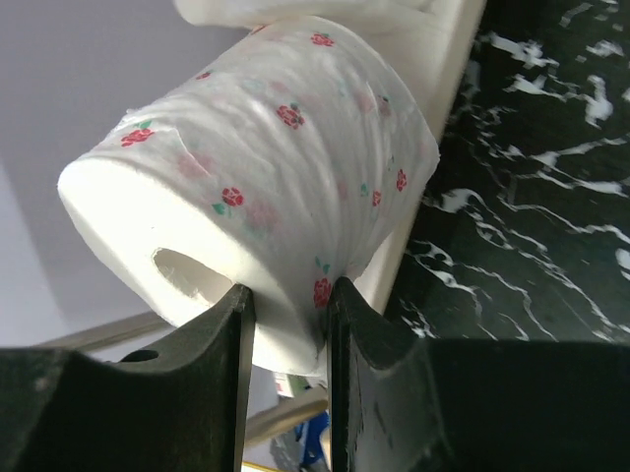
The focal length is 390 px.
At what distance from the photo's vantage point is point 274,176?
4.46 inches

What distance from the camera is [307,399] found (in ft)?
1.19

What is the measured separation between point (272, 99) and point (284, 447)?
2.141 feet

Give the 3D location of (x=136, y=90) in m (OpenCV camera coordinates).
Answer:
(-0.157, -0.130, 0.336)

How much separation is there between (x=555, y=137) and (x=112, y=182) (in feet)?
0.71

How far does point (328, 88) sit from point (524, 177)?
0.15 meters

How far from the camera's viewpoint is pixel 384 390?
6.0cm

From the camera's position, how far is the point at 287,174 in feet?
0.38

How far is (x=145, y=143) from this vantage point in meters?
0.11

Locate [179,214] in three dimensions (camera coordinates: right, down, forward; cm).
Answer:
(-3.7, -0.7, 10.6)

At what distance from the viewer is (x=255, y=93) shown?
119mm

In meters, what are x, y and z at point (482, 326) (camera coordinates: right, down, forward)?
(0.121, 0.063, 0.279)

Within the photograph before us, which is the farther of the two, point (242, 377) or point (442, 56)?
point (442, 56)

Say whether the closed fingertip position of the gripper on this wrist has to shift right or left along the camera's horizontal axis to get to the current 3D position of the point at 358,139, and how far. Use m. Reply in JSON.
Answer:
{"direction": "right", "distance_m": 0.023}

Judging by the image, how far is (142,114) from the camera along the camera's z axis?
0.393ft

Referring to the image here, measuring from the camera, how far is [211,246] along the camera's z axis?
110mm

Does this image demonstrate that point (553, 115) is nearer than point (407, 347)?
No

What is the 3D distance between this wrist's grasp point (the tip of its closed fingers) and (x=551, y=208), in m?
0.16

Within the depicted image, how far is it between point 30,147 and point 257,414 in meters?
0.31

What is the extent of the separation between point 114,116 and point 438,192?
0.932ft

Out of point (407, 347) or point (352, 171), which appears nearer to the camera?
point (407, 347)

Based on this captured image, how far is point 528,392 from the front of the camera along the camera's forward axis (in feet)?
0.10

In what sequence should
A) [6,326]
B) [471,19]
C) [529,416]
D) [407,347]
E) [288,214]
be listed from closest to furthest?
[529,416] → [407,347] → [288,214] → [471,19] → [6,326]

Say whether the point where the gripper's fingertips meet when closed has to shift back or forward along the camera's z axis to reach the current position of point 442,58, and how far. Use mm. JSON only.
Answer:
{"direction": "forward", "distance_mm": 34}

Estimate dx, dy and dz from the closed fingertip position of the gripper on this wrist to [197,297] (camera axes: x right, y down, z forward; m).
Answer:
(-0.039, 0.006, 0.004)

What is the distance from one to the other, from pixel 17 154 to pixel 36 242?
95 mm

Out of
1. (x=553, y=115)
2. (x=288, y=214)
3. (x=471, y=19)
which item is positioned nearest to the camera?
(x=288, y=214)
